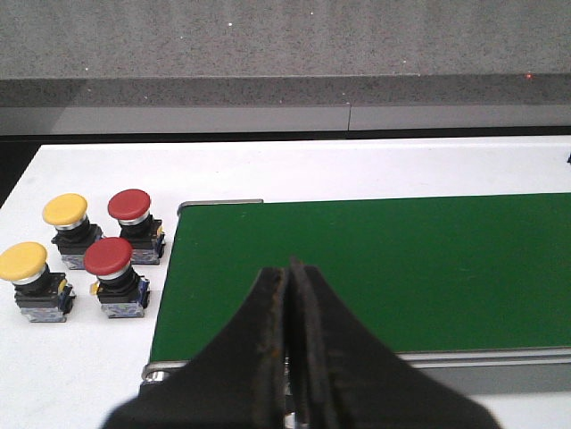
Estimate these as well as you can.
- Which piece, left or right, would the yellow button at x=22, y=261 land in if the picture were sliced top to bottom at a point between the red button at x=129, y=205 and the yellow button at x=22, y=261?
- left
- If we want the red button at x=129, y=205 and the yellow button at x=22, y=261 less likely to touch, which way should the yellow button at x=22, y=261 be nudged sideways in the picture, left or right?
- left
